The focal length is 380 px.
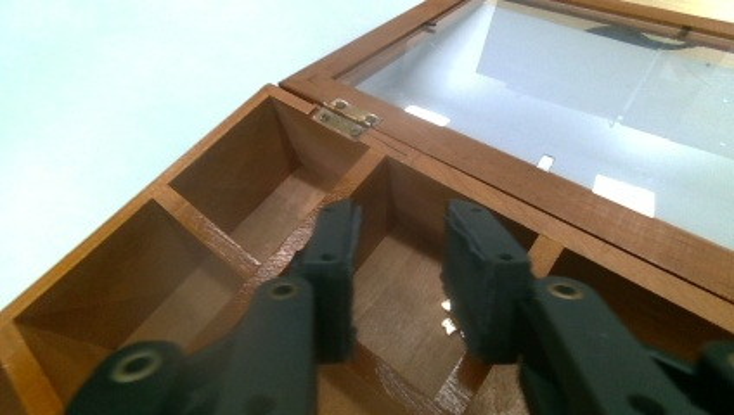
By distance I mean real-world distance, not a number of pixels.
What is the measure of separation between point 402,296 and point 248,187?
8.7 centimetres

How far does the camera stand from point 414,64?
0.227 m

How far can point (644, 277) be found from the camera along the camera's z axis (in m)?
0.099

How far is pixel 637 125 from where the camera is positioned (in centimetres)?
18.3

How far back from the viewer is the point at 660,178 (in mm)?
166

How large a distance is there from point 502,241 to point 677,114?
17.0cm

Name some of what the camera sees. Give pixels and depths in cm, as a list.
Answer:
- brass hinge [350,118]: 14.9 cm

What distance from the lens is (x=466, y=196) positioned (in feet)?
0.395

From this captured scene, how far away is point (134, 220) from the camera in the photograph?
5.43 inches

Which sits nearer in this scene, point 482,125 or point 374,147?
point 374,147

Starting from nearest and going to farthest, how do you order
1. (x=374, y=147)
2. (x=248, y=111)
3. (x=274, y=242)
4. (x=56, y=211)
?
(x=374, y=147), (x=248, y=111), (x=274, y=242), (x=56, y=211)

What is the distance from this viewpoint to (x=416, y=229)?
164 mm

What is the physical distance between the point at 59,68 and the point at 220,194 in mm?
242

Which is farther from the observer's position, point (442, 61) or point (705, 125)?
point (442, 61)

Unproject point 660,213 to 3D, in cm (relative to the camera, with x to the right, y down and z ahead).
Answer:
(12.4, 0.3, 15.7)

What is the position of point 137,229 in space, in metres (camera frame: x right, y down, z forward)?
(-0.086, 0.008, 0.141)

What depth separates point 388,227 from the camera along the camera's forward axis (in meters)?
0.167
